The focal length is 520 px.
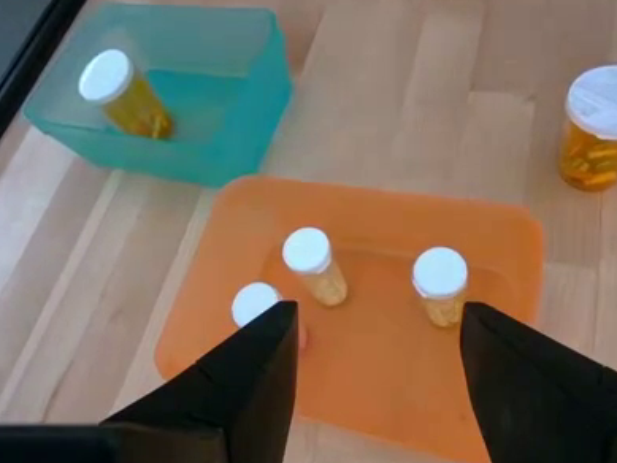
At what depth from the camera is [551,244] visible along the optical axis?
313 millimetres

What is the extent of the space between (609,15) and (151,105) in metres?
0.366

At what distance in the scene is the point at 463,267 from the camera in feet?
0.827

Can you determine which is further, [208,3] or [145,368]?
[208,3]

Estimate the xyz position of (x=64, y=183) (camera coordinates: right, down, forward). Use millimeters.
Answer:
(-214, -42, 460)

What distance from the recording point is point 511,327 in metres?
0.091

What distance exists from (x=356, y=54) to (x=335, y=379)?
27.3cm

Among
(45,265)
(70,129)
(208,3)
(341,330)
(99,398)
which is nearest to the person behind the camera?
(341,330)

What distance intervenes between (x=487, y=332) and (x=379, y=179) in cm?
28.8

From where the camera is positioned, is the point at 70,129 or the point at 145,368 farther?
the point at 70,129

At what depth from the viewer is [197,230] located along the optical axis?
395 millimetres

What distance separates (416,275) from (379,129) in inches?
6.59

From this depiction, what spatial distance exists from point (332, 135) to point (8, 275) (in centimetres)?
28.6

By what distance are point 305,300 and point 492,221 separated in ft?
0.435

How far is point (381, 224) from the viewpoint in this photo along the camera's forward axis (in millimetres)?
310

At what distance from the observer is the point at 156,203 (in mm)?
420

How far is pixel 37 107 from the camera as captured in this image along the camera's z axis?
0.412 meters

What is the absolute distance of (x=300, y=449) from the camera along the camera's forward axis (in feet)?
0.975

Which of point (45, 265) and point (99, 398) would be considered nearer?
point (99, 398)

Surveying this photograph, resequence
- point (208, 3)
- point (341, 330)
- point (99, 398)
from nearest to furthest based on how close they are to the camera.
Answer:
point (341, 330), point (99, 398), point (208, 3)

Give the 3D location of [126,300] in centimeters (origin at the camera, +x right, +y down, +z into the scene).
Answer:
(-13.4, 5.1, 38.2)

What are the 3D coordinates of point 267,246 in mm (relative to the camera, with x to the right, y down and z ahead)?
(-28, 11, 360)

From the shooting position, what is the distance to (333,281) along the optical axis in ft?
1.003
